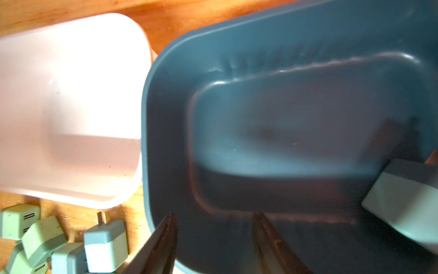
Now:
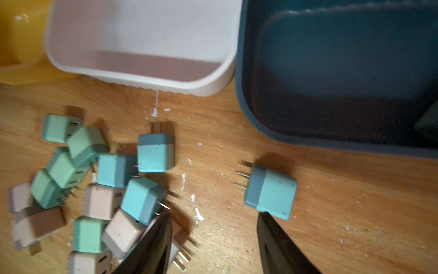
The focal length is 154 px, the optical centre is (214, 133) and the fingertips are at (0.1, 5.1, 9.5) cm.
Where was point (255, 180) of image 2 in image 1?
out of view
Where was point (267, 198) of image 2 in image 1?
out of view
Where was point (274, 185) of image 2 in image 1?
out of view
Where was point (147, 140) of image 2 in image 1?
[93, 238]
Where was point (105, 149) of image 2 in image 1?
[63, 239]
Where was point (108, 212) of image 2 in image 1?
out of view
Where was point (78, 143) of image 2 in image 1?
[31, 242]
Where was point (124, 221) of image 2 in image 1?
out of view
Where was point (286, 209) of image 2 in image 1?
out of view
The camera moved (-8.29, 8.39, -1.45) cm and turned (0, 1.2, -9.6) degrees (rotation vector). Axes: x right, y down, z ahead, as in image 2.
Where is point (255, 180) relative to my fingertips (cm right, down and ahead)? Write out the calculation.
In image 1: out of view, so can't triangulate
Estimated depth ≈ 16.2 cm
Right of the camera ≈ 4.3 cm
Down from the camera ≈ 4.6 cm
From the fingertips = (right, down, depth) - fingertips = (4.3, 4.6, 16.2) - (0.1, 5.1, 9.5) = (4.2, -0.5, 6.7) cm
Is that point where the fingertips would close? no
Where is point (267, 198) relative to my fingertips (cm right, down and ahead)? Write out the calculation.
In image 1: out of view, so can't triangulate
Estimated depth ≈ 15.8 cm
Right of the camera ≈ 5.5 cm
Down from the camera ≈ 6.3 cm
From the fingertips = (right, down, depth) - fingertips = (5.5, 6.3, 15.8) - (0.1, 5.1, 9.5) = (5.4, 1.2, 6.3) cm
Is that point where the fingertips would close? no
